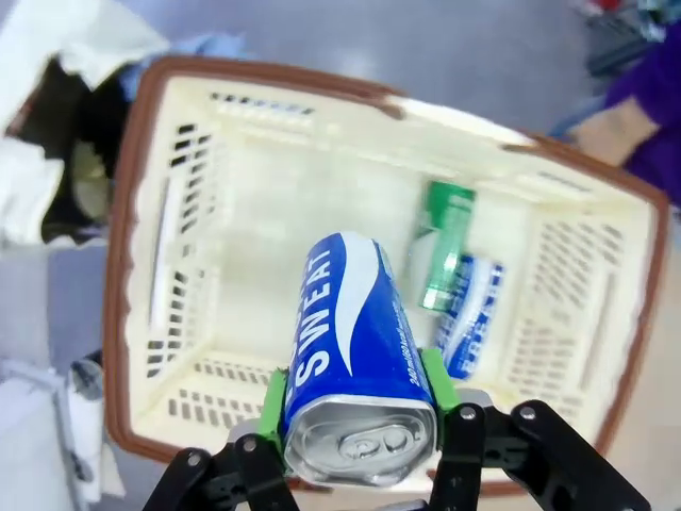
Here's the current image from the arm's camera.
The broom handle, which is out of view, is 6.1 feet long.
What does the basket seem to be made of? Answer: It seems to be made of plastic.
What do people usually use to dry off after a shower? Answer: A towel
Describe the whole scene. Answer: A gripper with green pads holds a blue and white can above a cream basket with a brown rim. A green can and another blue and white can lie inside the basket. The surroundings are blurry, with a person's arm and purple sleeve at the right edge.
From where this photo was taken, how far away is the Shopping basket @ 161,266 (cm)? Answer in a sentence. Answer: It's roughly 25.5cm from the lens.
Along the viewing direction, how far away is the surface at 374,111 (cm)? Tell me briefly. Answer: Roughly 21.5cm.
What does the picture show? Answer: A black gripper with green pads is holding a blue and white drink can over a cream basket that has two more cans in it.
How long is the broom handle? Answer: The broom handle is 6.1 feet long.
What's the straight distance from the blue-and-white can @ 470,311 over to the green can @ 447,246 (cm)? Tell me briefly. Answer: Just about 7.1cm.
